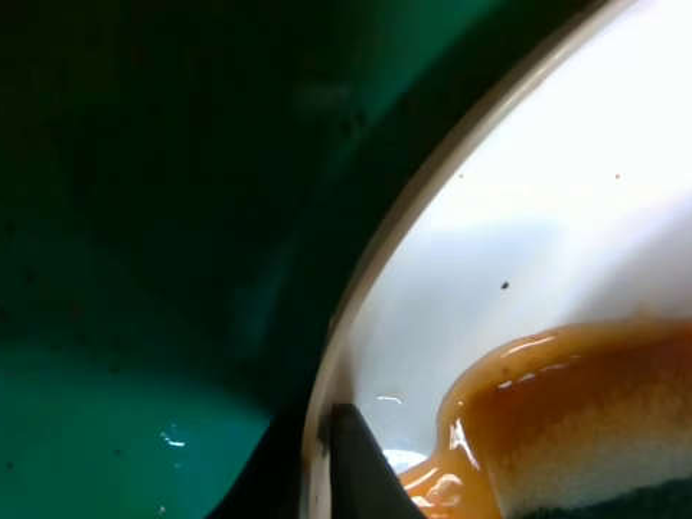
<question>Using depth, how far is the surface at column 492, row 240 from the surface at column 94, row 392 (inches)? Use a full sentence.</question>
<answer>Measured point to point, the surface at column 492, row 240 and the surface at column 94, row 392 are 3.0 inches apart.</answer>
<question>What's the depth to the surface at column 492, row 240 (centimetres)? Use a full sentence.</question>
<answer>Looking through the camera, the surface at column 492, row 240 is about 8.0 centimetres away.</answer>
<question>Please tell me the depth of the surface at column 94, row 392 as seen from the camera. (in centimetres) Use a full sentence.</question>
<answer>The estimated depth of the surface at column 94, row 392 from the camera is 8.4 centimetres.</answer>
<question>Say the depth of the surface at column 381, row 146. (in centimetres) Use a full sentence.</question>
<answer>The z-distance from the camera to the surface at column 381, row 146 is 7.0 centimetres.</answer>
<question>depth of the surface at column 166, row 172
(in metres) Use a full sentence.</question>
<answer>The camera sees the surface at column 166, row 172 at a depth of 0.066 metres.</answer>
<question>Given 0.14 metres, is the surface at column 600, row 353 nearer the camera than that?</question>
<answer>Yes.</answer>
